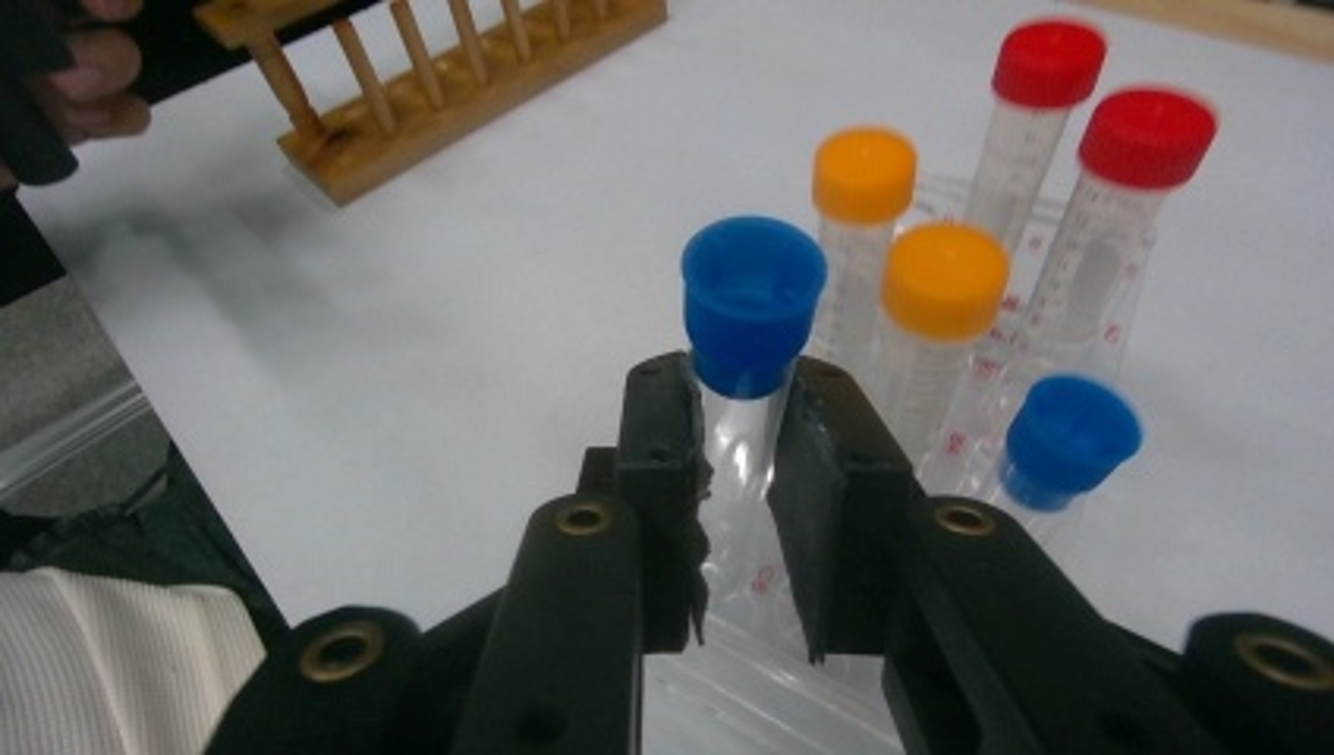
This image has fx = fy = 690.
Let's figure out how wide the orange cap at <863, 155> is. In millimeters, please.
About 19 mm
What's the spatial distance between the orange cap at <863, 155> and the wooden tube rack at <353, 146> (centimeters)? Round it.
About 31 cm
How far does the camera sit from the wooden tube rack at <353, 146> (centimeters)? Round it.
About 36 cm
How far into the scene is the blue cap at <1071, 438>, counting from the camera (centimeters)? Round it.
About 10 cm
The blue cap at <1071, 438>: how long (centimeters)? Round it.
About 2 cm
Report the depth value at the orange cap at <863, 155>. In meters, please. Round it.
About 0.14 m
